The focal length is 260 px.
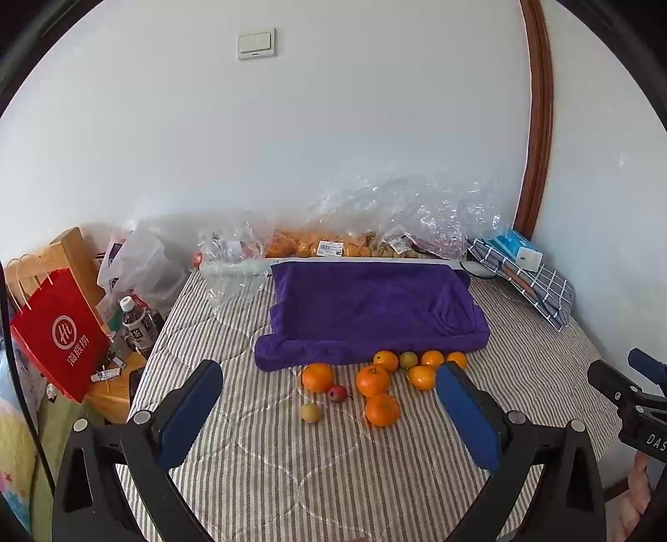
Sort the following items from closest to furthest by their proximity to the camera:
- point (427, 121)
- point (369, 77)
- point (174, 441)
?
point (174, 441), point (369, 77), point (427, 121)

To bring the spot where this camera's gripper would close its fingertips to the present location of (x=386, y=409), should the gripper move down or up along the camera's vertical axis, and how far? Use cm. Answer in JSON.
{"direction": "down", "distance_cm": 10.2}

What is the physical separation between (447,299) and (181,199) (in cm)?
66.4

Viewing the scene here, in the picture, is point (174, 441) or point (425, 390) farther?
point (425, 390)

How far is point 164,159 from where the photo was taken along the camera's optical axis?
1.620 feet

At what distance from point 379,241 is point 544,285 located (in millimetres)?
446

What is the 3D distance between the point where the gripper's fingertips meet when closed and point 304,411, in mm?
182

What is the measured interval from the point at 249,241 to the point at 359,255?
23.8 cm

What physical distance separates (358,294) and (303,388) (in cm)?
20.9

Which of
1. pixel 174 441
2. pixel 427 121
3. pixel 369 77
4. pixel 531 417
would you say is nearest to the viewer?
pixel 174 441

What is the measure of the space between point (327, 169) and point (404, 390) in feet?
1.637

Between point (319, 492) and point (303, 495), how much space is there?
0.65 inches

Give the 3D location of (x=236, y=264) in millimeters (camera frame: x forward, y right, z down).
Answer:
(455, -174, -45)

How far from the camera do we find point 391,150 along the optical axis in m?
0.544

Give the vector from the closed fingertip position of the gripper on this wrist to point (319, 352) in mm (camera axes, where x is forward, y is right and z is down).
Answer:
(208, -13, 51)

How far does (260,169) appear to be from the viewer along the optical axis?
54.9cm

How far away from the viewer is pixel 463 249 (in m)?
0.501

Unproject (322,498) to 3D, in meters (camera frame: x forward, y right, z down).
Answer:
(0.200, -0.007, 0.217)

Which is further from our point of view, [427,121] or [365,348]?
[427,121]

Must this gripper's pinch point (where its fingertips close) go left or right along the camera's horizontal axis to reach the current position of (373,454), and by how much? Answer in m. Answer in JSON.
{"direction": "right", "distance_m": 0.049}

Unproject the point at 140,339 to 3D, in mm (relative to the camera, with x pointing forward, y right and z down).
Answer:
(415, -389, 104)

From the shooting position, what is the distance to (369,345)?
1.106 feet

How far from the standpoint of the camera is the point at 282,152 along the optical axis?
531mm

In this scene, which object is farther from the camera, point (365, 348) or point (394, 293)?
point (394, 293)

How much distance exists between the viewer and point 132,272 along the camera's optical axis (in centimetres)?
46.4

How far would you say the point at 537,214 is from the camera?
0.594m

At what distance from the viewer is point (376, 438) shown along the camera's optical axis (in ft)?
0.845
